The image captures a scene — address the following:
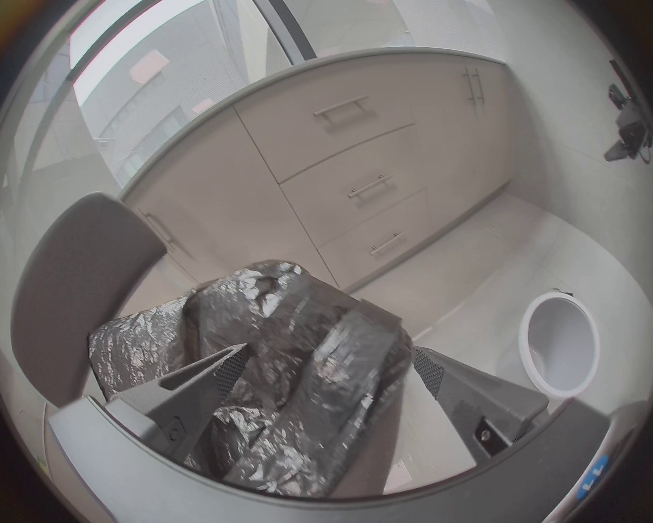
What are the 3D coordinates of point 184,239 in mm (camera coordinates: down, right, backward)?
(-60, -382, -396)

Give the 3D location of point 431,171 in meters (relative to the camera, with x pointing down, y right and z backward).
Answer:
(-0.318, 0.372, -0.516)

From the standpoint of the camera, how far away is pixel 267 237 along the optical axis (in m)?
0.476

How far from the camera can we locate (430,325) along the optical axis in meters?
0.543

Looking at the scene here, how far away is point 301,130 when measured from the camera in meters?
0.355

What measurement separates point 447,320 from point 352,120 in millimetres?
691

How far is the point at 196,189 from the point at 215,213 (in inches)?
3.02

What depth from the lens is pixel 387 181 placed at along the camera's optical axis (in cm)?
49.4

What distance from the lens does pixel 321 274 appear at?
2.006 ft

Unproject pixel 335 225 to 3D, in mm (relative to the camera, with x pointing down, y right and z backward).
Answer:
(-111, 31, -523)

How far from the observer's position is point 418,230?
0.644 meters

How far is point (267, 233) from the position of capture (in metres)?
0.469

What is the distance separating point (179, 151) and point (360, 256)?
61.3 cm

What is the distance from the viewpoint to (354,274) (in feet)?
2.170

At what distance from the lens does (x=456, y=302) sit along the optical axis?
0.550 meters

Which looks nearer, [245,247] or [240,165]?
[240,165]

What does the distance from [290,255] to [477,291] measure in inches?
27.53

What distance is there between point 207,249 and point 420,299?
753mm

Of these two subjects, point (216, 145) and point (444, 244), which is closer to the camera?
point (216, 145)

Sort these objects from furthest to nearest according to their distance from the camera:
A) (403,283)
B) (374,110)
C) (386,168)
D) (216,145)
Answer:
(403,283) > (386,168) > (374,110) > (216,145)

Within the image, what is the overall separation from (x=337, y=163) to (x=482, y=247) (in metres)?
0.756

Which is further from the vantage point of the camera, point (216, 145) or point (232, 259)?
point (232, 259)

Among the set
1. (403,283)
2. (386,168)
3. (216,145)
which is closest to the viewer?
(216,145)
